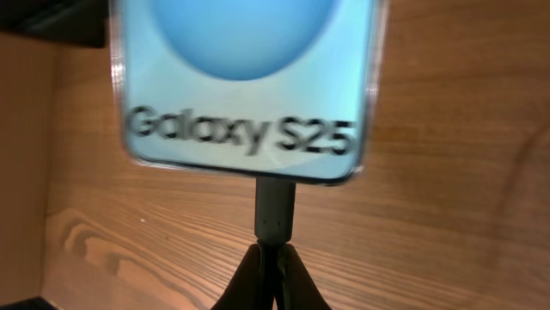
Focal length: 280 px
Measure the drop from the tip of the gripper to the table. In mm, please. 209 mm
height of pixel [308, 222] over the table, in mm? 0 mm
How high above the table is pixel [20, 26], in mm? 257 mm
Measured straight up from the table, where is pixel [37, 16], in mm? 255 mm
